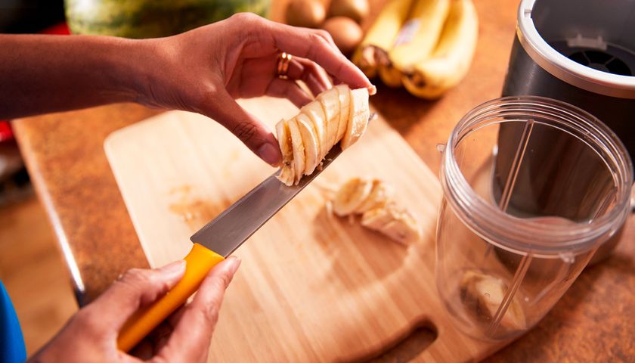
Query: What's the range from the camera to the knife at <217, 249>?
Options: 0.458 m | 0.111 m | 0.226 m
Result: 0.458 m
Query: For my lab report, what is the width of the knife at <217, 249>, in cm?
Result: 2.2 cm
